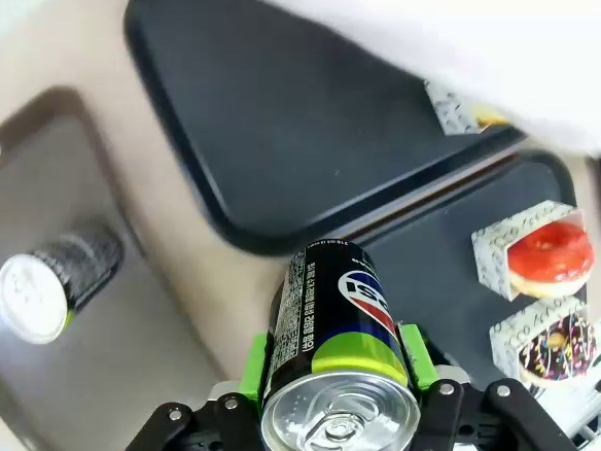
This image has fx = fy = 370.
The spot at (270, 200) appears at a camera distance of 0.298 m.
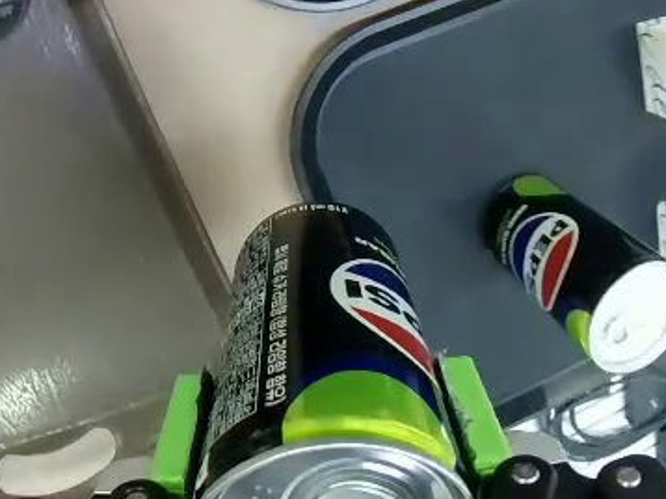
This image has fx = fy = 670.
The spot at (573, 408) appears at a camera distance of 0.631 m.
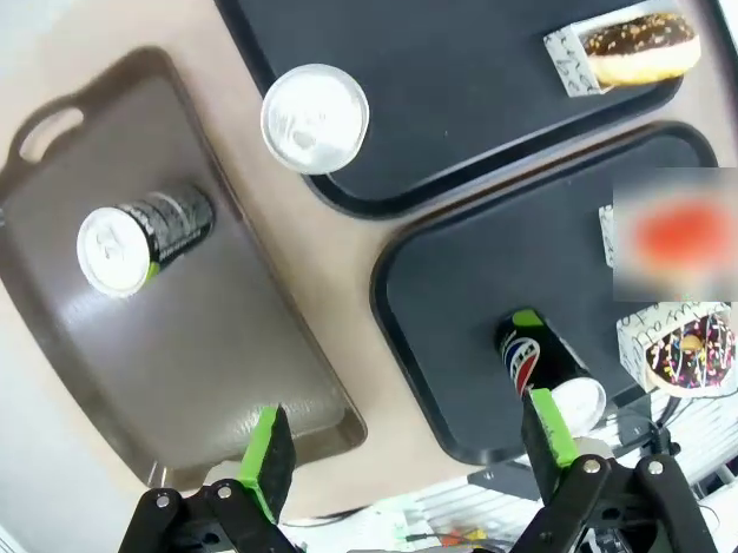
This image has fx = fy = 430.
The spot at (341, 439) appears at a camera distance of 0.385 m.
